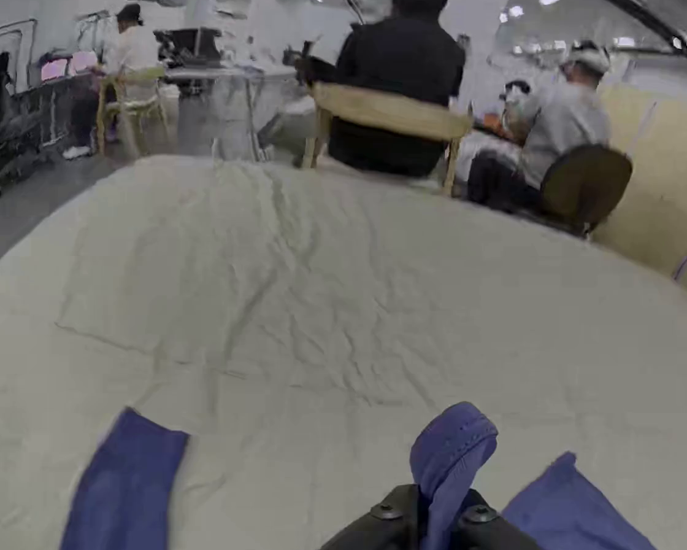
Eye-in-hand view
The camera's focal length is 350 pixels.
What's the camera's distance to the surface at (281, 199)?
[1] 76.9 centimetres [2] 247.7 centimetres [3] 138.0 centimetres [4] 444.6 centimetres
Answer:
1
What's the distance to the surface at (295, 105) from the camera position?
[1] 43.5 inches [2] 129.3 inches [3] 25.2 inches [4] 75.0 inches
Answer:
4
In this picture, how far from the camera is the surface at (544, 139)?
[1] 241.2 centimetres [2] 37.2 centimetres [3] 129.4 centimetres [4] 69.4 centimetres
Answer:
3
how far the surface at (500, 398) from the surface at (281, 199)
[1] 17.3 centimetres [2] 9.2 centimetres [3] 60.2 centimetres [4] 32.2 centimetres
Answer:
3
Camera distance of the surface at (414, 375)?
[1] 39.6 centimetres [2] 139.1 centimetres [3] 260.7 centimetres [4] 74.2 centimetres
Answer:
1
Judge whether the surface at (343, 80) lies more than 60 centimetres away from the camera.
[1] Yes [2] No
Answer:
1
